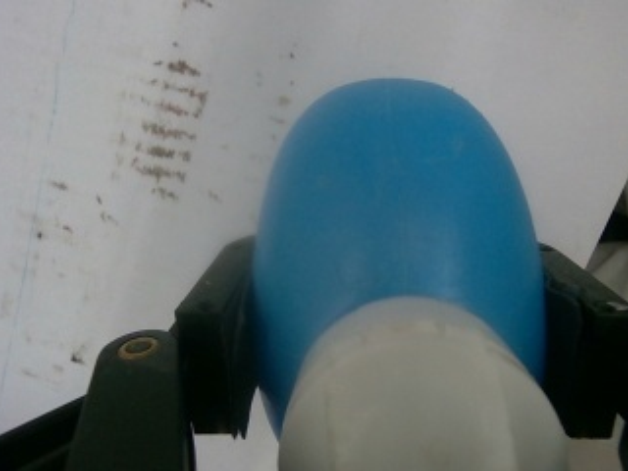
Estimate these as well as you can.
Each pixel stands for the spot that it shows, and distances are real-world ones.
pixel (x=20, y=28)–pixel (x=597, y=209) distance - 31.4 centimetres
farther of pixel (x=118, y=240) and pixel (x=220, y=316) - pixel (x=118, y=240)
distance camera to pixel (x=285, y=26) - 21.4 centimetres
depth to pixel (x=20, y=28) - 22.7 centimetres
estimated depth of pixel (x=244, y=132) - 22.6 centimetres
